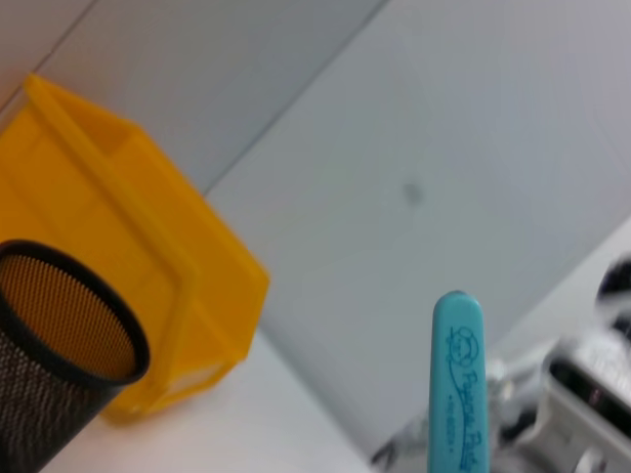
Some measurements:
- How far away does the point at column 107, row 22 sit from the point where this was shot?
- Looks like 461 mm.
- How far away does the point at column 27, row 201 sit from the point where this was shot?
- Looks like 421 mm.
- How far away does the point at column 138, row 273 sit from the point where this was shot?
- Looks like 392 mm.
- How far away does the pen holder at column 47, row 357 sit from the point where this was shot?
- Looks like 231 mm.
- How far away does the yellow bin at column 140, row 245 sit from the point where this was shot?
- Looks like 392 mm.
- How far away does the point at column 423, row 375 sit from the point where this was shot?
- Looks like 790 mm.
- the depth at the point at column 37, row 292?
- Around 295 mm.
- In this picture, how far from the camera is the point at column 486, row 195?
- Its depth is about 780 mm.
